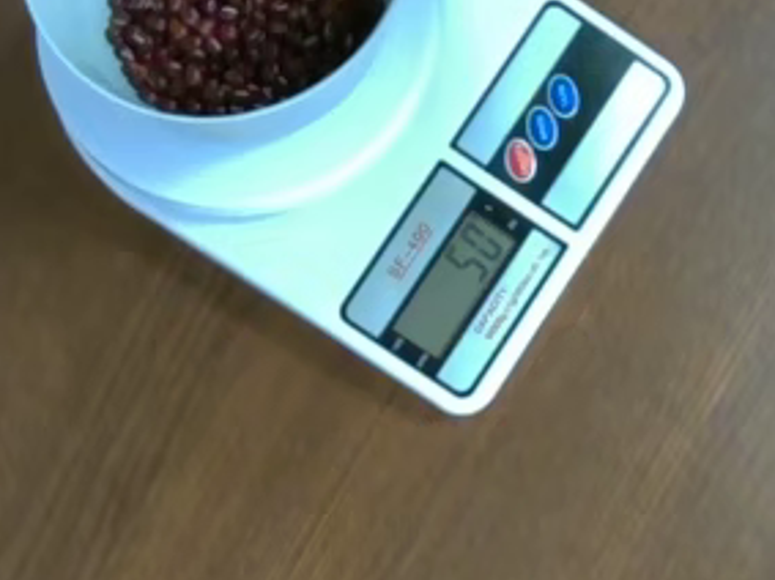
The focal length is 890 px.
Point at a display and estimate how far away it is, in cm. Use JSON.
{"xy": [477, 253], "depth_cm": 32.0}
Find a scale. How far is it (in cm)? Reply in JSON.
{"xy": [409, 217], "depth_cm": 31.9}
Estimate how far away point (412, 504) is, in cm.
32.9
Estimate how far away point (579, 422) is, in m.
0.33
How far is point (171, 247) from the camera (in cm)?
34.4
